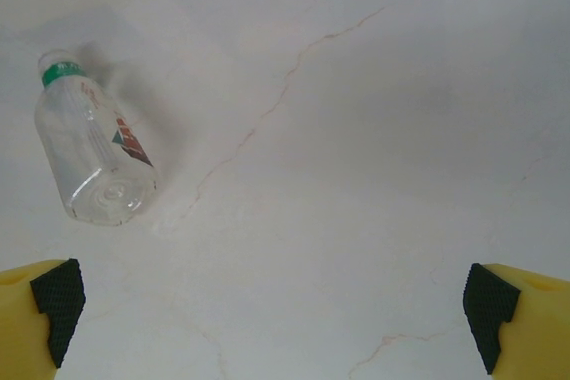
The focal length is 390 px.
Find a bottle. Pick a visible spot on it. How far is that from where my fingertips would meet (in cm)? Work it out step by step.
Where the fingertips would meet: at (273, 281), depth ≈ 9.4 cm
Bottle: at (93, 145), depth ≈ 28.8 cm
Forward = object depth - fingertip depth = 28.8 - 9.4 = 19.4 cm
Right of the fingertips ≈ -13.0 cm
Down from the fingertips ≈ -3.0 cm
Total distance = √(forward² + right² + down²) = √(19.4² + (-13.0)² + (-3.0)²) = 23.5 cm
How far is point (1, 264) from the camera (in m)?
0.380
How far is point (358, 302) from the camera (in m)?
0.229
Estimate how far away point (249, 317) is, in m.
0.254
